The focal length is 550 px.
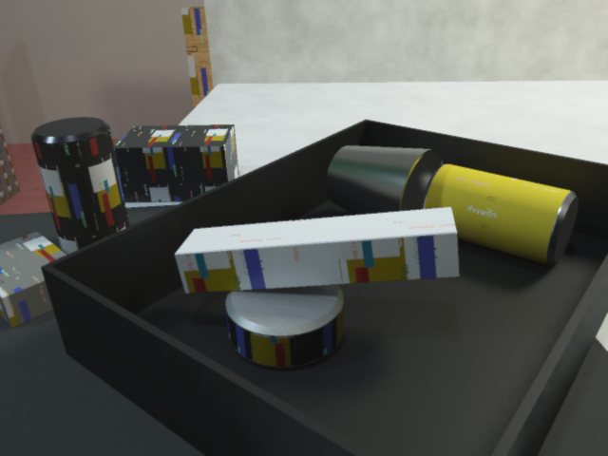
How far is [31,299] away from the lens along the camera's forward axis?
17.05 inches

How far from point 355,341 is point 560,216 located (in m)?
0.20

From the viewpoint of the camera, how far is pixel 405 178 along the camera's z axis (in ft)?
1.57

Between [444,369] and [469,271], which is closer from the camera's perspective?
[444,369]

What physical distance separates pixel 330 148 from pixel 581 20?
0.73 m

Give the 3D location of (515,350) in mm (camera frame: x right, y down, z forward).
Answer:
(149, 86, 385)

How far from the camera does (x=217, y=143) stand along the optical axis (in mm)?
603

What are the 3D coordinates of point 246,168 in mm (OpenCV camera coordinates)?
(-75, -78, 718)

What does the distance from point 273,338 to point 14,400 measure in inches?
6.89

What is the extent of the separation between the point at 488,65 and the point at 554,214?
0.73 m

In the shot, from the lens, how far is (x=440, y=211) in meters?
0.39

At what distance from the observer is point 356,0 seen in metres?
1.05

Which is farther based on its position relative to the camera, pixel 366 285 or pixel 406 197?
pixel 406 197

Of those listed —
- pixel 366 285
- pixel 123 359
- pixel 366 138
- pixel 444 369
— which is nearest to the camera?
pixel 123 359

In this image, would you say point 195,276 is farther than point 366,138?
No

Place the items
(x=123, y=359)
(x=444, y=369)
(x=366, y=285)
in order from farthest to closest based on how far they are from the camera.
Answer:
(x=366, y=285) > (x=444, y=369) > (x=123, y=359)

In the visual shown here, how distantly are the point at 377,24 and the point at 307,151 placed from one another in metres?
0.62

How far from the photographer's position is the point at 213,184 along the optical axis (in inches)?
24.41

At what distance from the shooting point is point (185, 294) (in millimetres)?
458

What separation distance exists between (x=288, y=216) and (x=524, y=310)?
0.24 metres

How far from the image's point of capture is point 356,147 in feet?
1.77

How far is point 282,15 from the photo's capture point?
1.08 metres

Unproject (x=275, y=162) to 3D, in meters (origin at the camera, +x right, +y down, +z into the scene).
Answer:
(-0.027, -0.062, 0.523)
